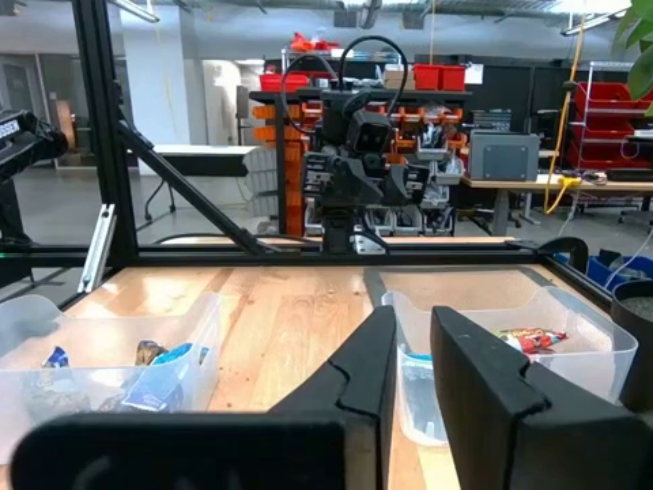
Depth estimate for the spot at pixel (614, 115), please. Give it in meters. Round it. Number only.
3.05
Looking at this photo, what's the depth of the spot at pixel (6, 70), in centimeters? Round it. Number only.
443
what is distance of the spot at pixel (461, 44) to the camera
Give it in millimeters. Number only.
4134
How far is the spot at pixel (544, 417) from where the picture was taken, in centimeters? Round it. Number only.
5
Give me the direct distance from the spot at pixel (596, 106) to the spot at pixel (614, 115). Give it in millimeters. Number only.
163
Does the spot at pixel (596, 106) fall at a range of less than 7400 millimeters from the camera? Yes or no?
yes
